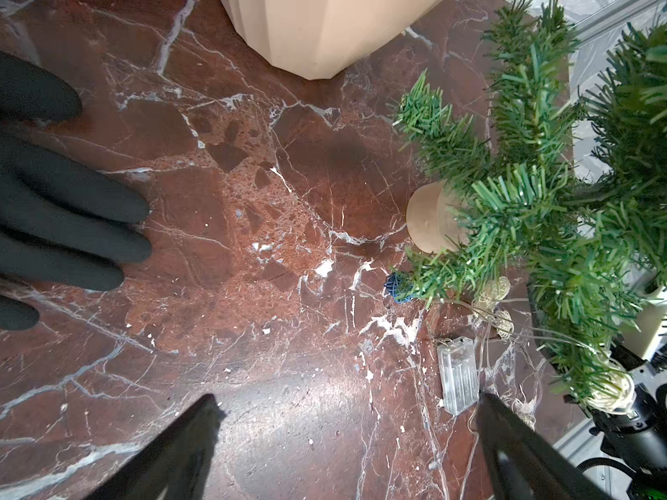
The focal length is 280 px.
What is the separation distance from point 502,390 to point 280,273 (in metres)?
0.388

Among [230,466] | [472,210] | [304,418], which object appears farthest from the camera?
[304,418]

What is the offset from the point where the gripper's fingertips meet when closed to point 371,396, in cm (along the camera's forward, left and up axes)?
(21.3, -3.8, -10.1)

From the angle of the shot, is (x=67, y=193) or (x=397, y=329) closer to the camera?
(x=67, y=193)

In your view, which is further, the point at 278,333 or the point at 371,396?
the point at 371,396

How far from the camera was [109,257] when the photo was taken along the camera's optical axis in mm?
196

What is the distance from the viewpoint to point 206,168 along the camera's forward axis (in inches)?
9.38

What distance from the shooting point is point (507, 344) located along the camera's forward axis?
424 mm

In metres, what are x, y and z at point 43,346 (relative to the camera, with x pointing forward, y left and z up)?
(0.194, 0.189, -0.059)

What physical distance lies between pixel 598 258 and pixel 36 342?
34.4 centimetres

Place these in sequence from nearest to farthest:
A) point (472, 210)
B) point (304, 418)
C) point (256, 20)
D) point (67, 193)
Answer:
point (472, 210), point (67, 193), point (256, 20), point (304, 418)

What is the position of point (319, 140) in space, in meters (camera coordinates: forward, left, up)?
(0.285, 0.013, 0.104)

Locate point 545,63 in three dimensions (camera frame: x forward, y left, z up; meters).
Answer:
(0.137, -0.108, 0.089)

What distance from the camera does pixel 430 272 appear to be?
0.163 metres

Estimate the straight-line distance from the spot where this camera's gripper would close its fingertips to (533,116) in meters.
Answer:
0.172

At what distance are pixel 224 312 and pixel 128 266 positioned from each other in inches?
2.97

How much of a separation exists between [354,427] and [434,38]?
0.455 metres

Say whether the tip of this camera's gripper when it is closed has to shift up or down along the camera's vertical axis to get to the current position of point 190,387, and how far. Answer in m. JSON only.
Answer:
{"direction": "down", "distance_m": 0.053}

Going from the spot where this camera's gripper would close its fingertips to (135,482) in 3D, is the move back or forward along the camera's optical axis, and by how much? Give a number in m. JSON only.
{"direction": "back", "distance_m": 0.033}

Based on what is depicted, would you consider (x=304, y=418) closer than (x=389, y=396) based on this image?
Yes

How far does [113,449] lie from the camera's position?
20.9 centimetres

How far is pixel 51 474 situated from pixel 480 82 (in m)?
0.585

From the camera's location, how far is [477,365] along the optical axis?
0.391m

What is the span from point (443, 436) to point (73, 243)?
42.0 cm

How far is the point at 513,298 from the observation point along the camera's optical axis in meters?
0.432

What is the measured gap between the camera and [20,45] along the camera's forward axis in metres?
0.191

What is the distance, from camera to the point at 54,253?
0.595ft
